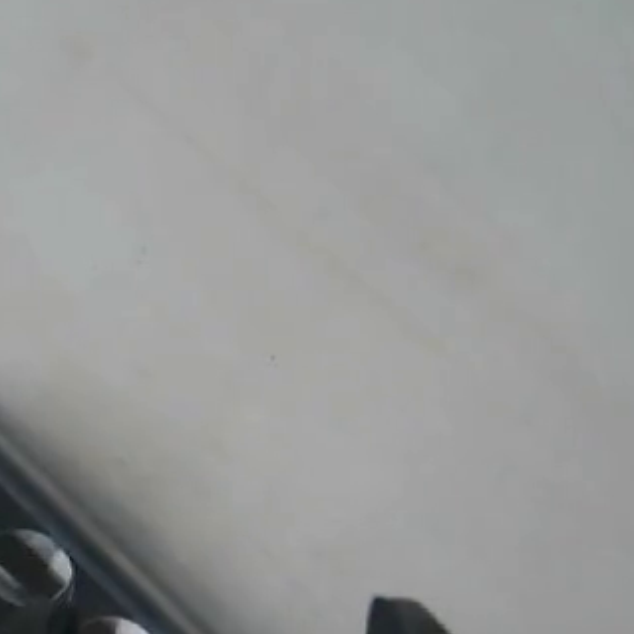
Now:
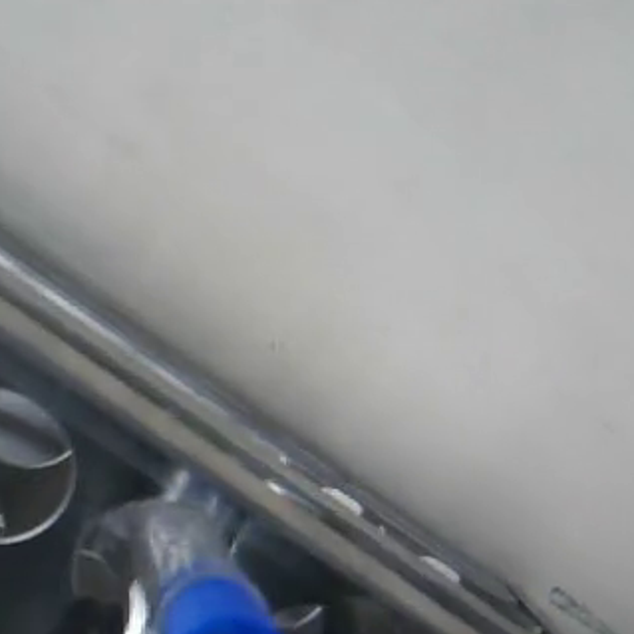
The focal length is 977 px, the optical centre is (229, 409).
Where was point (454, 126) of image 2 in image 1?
[514, 603]
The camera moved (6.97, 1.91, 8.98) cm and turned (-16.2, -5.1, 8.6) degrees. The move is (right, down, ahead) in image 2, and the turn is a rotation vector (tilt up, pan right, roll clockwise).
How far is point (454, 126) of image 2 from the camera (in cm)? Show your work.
In image 1: (514, 603)
Lens distortion: small
Without the rotation = (514, 603) rotated by (16.2, 5.1, -8.6) degrees = (614, 274)
Parallax in x = 614 - 454 = 160 px
Pixels from centre = 614 - 229 = 385 px
Depth = (focal length * move right - pixels from centre * move ahead) / parallax = (977 * 6.97 - 385 * 8.98) / 160 = (6809.69 - 3457.3) / 160 = 3352.39 / 160 = 21.0 cm
